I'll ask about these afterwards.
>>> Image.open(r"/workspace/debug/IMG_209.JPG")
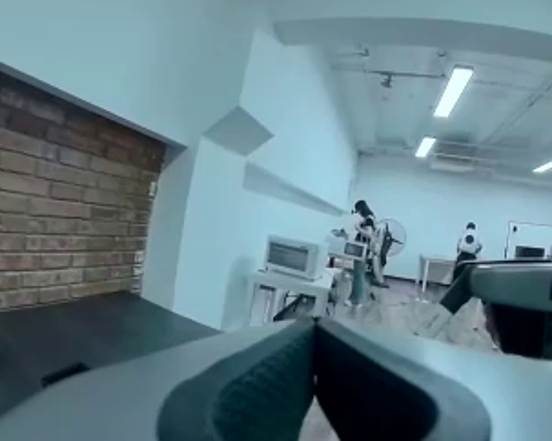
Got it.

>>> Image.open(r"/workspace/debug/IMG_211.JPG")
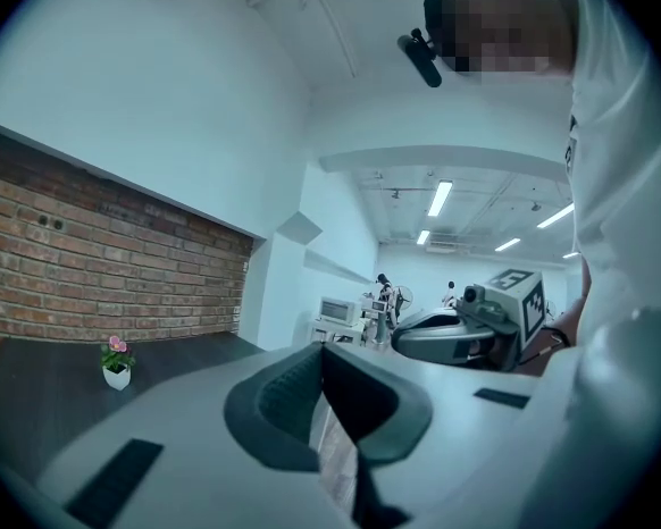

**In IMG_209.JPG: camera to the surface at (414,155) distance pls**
Around 4.633 metres.

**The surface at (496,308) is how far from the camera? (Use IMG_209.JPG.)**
I'd estimate 0.182 metres.

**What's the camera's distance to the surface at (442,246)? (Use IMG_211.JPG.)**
About 4.514 metres from the camera.

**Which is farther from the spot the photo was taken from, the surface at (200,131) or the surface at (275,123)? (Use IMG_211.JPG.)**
The surface at (275,123) is deeper.

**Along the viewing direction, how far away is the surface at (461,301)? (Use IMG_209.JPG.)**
Roughly 0.188 metres from the viewpoint.

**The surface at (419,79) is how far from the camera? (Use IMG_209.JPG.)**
2.774 metres, roughly.

